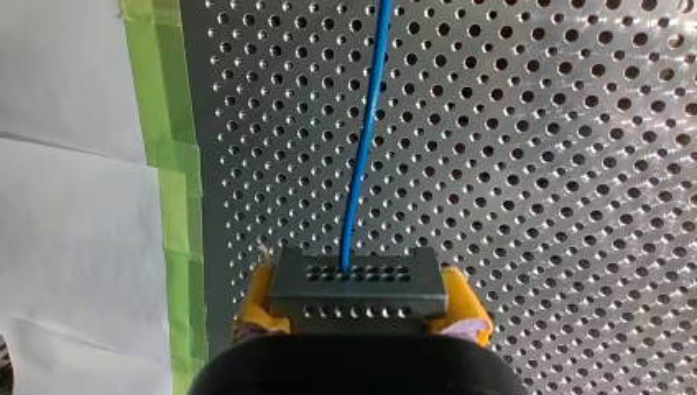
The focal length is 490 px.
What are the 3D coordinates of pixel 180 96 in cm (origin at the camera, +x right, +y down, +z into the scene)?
(-13.7, -9.3, 40.0)

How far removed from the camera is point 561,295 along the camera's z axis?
393 millimetres

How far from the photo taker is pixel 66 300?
552 millimetres

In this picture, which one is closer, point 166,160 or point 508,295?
point 508,295

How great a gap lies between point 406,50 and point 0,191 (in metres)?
0.432

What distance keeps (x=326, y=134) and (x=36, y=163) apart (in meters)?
0.291

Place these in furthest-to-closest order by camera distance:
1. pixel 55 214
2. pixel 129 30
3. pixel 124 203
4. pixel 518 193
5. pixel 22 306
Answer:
pixel 22 306 → pixel 55 214 → pixel 124 203 → pixel 129 30 → pixel 518 193

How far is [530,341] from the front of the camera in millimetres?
413

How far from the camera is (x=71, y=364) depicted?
596mm

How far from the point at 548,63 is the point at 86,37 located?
0.352 meters

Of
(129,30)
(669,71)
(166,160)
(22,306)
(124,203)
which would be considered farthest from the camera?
(22,306)

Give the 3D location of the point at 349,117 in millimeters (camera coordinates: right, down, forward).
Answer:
(-1, -71, 372)

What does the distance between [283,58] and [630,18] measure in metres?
0.229

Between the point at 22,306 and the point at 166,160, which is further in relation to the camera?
the point at 22,306

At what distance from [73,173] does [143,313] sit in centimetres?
15.8

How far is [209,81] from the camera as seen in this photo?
15.28 inches

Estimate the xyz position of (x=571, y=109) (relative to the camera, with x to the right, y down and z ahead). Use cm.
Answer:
(14.7, -6.8, 33.2)

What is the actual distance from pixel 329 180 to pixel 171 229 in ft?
0.545

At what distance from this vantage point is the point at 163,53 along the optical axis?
1.274ft

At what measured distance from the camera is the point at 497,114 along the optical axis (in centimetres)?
34.5

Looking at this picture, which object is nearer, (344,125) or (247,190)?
(344,125)

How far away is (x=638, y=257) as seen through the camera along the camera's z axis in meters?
0.362

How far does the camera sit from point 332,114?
374mm
